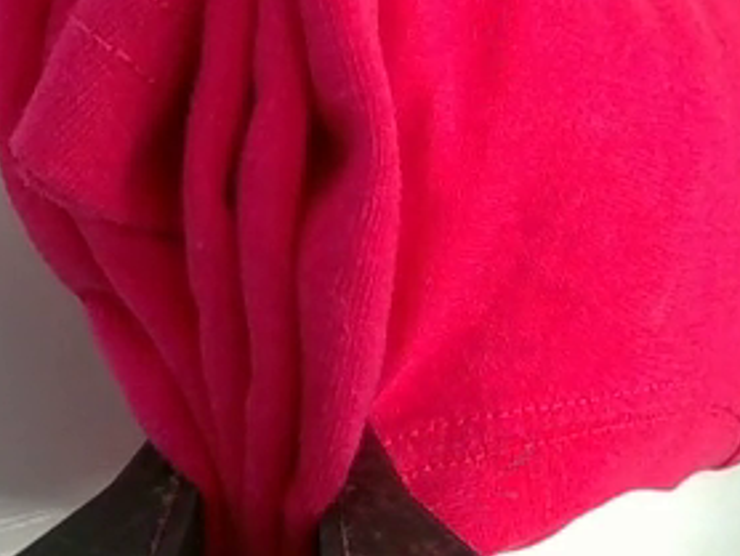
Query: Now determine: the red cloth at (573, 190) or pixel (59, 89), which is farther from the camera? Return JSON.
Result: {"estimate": "red cloth at (573, 190)"}
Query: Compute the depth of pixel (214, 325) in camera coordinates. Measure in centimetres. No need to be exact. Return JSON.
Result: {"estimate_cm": 11}
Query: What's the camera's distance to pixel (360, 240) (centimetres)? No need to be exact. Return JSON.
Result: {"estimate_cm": 10}
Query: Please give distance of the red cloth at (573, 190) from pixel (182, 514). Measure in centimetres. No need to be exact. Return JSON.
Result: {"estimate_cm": 8}
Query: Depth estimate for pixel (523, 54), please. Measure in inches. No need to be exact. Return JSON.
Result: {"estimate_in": 6}
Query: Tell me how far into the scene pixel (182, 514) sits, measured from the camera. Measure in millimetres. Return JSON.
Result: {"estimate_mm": 100}
